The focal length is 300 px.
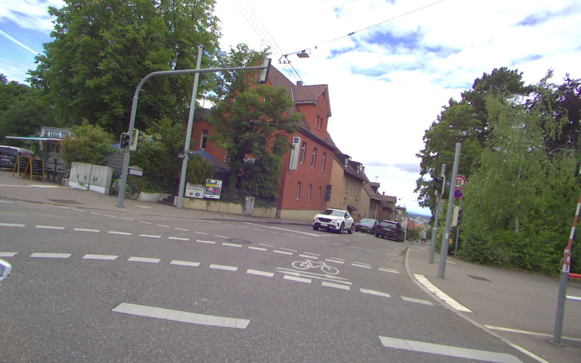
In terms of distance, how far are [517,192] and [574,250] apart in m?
2.77

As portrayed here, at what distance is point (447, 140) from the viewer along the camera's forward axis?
30.0 meters

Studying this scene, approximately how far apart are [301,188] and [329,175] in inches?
263

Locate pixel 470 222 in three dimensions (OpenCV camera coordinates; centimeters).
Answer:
(729, 131, 1221)

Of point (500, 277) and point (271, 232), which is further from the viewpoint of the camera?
point (271, 232)

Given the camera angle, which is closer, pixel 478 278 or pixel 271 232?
pixel 478 278

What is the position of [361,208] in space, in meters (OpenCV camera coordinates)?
(12.26, 3.28, 52.47)

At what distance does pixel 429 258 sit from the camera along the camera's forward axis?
11440 millimetres

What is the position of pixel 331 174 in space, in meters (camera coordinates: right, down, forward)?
(4.29, -1.58, 32.55)

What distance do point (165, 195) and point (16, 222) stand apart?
34.8 ft

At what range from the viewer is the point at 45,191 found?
1381 centimetres

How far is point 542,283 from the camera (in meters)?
9.07

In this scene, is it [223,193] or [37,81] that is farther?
[37,81]

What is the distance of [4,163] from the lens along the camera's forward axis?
872 inches

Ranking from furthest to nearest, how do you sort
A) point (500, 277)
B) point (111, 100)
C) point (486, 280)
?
point (111, 100) > point (500, 277) > point (486, 280)

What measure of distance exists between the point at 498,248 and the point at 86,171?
65.3ft

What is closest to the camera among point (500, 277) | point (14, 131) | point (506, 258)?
point (500, 277)

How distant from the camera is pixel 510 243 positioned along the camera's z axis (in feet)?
37.1

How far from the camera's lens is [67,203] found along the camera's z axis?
12.1m

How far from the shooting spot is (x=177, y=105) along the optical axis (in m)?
27.9

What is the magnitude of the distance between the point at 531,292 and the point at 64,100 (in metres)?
28.8

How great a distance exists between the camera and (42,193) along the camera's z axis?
43.1 feet

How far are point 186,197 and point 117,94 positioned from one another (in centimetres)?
927
